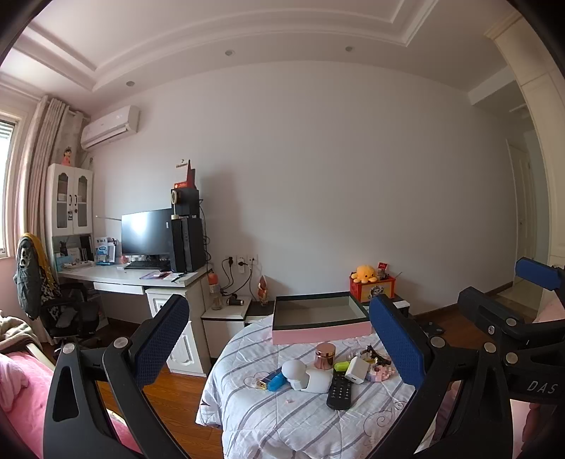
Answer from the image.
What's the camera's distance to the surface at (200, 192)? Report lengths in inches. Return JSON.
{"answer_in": 66.3}
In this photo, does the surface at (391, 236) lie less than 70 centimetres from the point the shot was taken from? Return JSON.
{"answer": false}
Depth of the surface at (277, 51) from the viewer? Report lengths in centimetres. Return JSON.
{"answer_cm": 146.4}
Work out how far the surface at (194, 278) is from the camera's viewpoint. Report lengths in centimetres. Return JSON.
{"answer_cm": 130.5}
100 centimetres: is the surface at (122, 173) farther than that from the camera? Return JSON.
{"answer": true}
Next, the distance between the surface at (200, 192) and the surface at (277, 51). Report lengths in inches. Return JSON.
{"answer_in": 58.1}
